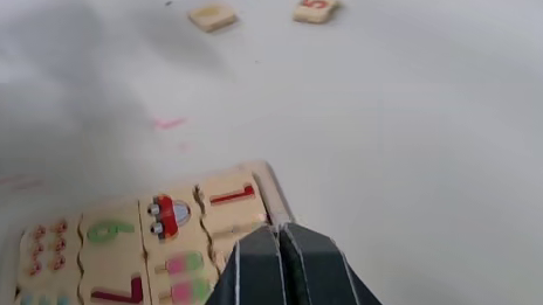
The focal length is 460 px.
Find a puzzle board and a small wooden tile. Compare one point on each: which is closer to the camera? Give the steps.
Puzzle board: at (117, 277), depth ~ 18.9 cm
Small wooden tile: at (211, 18), depth ~ 34.5 cm
Depths: 18.9 < 34.5
Closer: puzzle board
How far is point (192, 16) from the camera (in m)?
0.351
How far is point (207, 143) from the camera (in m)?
0.250
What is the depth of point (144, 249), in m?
0.198
